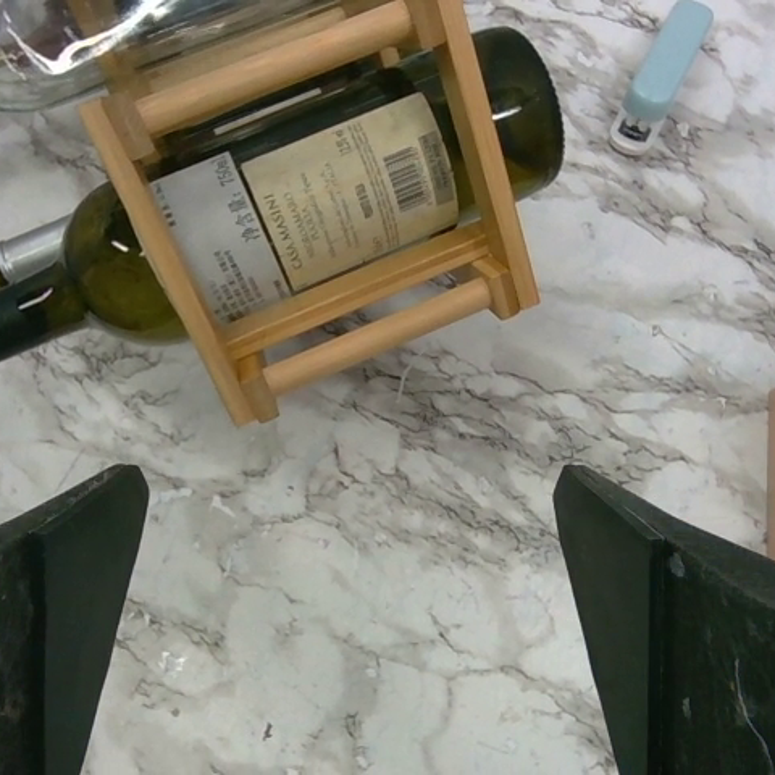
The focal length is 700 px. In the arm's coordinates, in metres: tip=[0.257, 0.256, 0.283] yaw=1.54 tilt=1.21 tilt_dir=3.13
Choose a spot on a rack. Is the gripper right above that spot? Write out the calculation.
Rack: at (160, 100)
Spot straight below the gripper: (399, 579)
Error right in the image ~ -0.067 m
Error up in the image ~ 0.132 m
Image right, in the arm's axes = (cos(yaw), sin(yaw)) = (cos(1.54), sin(1.54)) = (0.031, 1.000)
Image up, in the arm's axes = (-sin(yaw), cos(yaw)) = (-1.000, 0.031)
Move = error right * image right + error up * image up = -0.067 * (0.031, 1.000) + 0.132 * (-1.000, 0.031) = (-0.134, -0.063) m
Target = tip + move = (0.257, 0.256) + (-0.134, -0.063) = (0.123, 0.193) m
Distance to move = sqrt((-0.134)**2 + (-0.063)**2) = 0.148 m
Lined up (within 0.02 m)? 0.148 >= 0.02, so no
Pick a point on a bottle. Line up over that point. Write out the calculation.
Bottle: at (328, 184)
Spot straight below the gripper: (399, 579)
Error right in the image ~ -0.018 m
Error up in the image ~ 0.134 m
Image right, in the arm's axes = (cos(yaw), sin(yaw)) = (cos(1.54), sin(1.54)) = (0.031, 1.000)
Image up, in the arm's axes = (-sin(yaw), cos(yaw)) = (-1.000, 0.031)
Move = error right * image right + error up * image up = -0.018 * (0.031, 1.000) + 0.134 * (-1.000, 0.031) = (-0.135, -0.014) m
Target = tip + move = (0.257, 0.256) + (-0.135, -0.014) = (0.122, 0.242) m
Distance to move = sqrt((-0.135)**2 + (-0.014)**2) = 0.136 m
Lined up before moving (within 0.02 m)? 0.136 >= 0.02, so no
